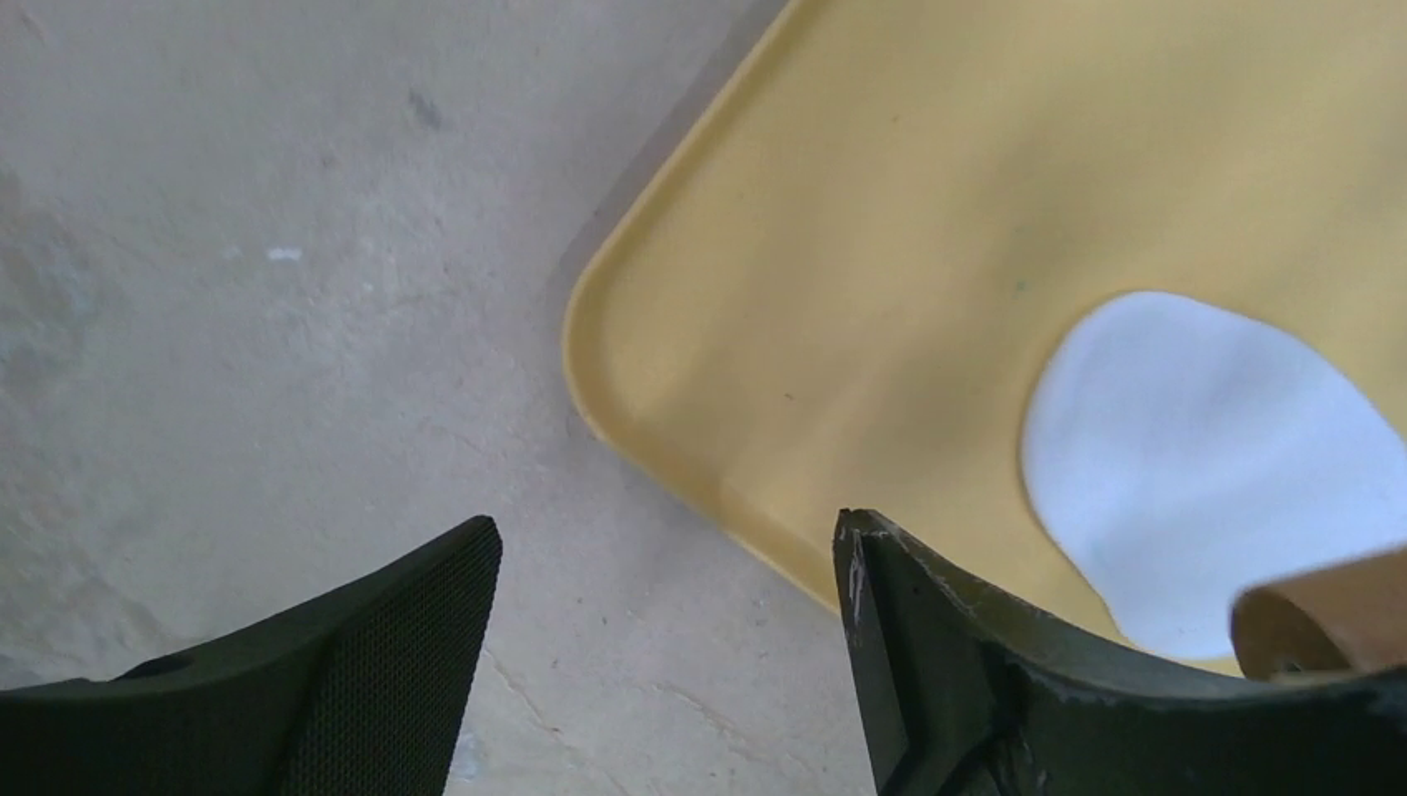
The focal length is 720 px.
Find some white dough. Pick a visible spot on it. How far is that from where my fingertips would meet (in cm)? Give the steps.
Where the fingertips would meet: pixel (675, 521), depth ≈ 14.8 cm
White dough: pixel (1213, 456), depth ≈ 19.9 cm
Forward = object depth - fingertip depth = 19.9 - 14.8 = 5.1 cm
Right of the fingertips ≈ 14.8 cm
Down from the fingertips ≈ -0.9 cm
Distance = √(forward² + right² + down²) = √(5.1² + 14.8² + (-0.9)²) = 15.7 cm
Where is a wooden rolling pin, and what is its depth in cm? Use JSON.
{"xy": [1321, 621], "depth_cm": 9.9}
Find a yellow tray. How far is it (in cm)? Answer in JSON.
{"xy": [959, 166], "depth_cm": 18.0}
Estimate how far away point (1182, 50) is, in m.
0.17
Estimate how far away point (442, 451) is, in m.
0.20
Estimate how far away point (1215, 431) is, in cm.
19.7
